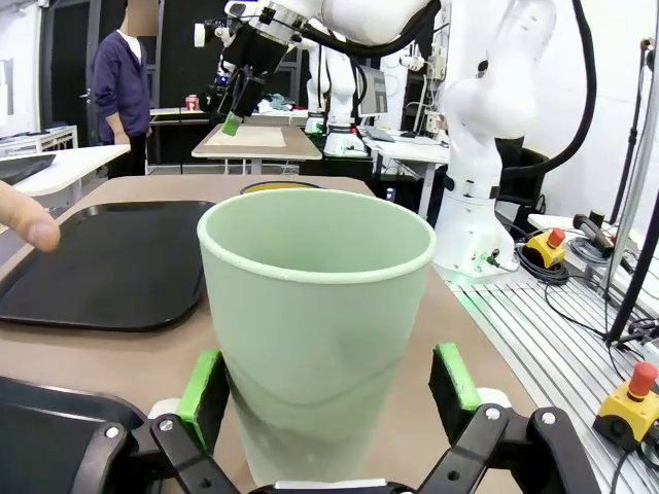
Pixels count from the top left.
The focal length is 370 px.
**Question:** How far back from the lens is pixel column 599, row 56? No need to be exact.
**Answer:** 206 centimetres

**Question:** How far back from the lens is pixel column 505, row 22? No need to be exact.
**Answer:** 58 centimetres

**Question:** How far back from the lens is pixel column 437, row 69? No need to be exact.
**Answer:** 409 centimetres

**Question:** How far back from the lens is pixel column 351, row 297? No need to be exact.
**Answer:** 10 centimetres

**Question:** How far back from the lens is pixel column 155, row 281? No need to be exact.
**Answer:** 37 centimetres

**Question:** How far back from the lens is pixel column 644, row 276? No need to be exact.
**Answer:** 42 centimetres

**Question:** Pixel column 599, row 56 is how far from pixel column 437, row 69? No need to be exact.
**Answer:** 229 centimetres

